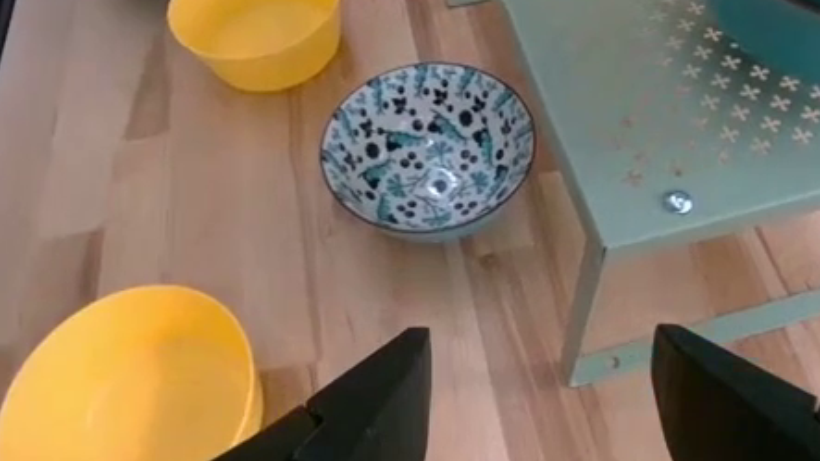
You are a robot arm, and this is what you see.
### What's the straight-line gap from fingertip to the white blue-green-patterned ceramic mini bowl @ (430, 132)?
Measured at the fingertips, my distance to the white blue-green-patterned ceramic mini bowl @ (430, 132) is 294 mm.

